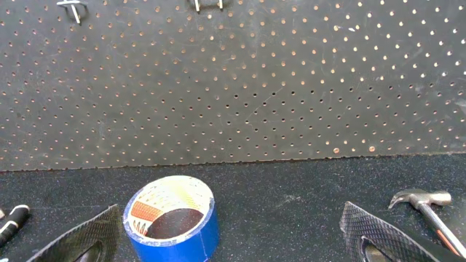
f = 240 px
(1) A robot computes the horizontal offset from the hammer at pixel 419,197 to the tape roll at pixel 170,224 in image pixels, with x increasing rightward. Is that offset positive or negative?
Solution: negative
(2) A speaker who always confuses left and right asks for 'the left one' of the hammer at pixel 419,197 and the tape roll at pixel 170,224 in this picture. Which do they actually want, the hammer at pixel 419,197 or the tape roll at pixel 170,224?
Solution: the hammer
